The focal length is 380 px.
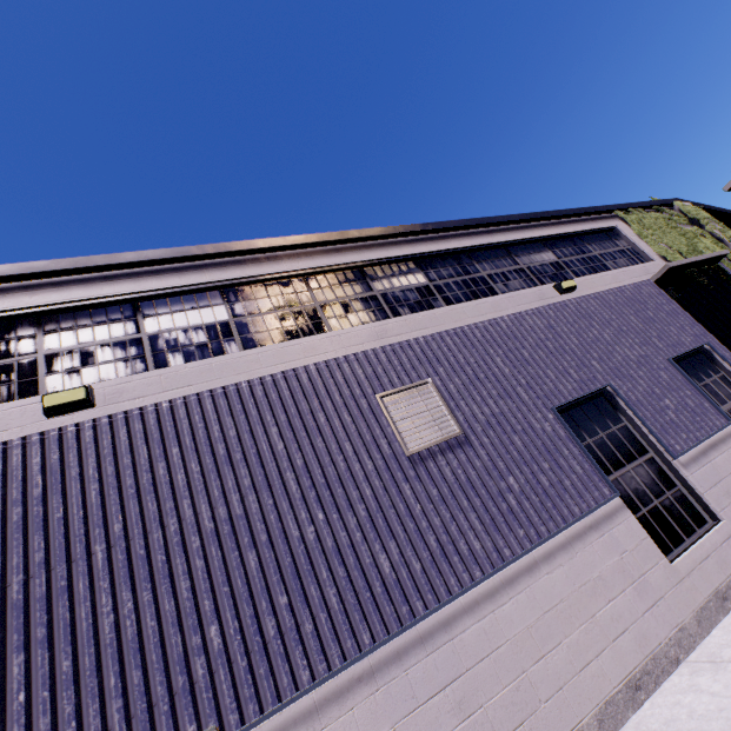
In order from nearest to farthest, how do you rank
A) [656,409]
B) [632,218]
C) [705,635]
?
1. [705,635]
2. [656,409]
3. [632,218]

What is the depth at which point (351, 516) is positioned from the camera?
179 inches

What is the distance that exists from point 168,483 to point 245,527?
1020mm

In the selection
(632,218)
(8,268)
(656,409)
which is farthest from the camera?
(632,218)

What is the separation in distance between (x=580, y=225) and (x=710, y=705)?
9.96 meters

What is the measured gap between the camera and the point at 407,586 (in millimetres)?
4248

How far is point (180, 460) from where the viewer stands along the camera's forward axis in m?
4.48

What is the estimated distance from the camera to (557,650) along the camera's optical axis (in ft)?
13.8

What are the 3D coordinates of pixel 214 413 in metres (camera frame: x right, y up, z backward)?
(-1.95, -0.62, -4.90)

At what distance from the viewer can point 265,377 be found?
5.37m

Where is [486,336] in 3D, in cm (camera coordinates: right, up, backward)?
(222, 54, -686)

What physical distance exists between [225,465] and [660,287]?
1148cm

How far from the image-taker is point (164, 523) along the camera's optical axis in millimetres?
4079

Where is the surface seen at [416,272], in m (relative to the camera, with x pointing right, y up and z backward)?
(1.04, 1.91, -7.69)

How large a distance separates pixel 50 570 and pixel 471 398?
5447 mm

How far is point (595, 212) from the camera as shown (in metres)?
10.6

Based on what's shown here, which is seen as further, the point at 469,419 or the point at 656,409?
the point at 656,409

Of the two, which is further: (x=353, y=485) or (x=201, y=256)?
(x=201, y=256)

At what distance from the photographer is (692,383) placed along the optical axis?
7335mm

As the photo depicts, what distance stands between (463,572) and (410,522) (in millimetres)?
817

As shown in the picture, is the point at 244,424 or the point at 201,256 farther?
the point at 201,256

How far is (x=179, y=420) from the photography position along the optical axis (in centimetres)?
474

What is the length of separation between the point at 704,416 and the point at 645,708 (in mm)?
5150
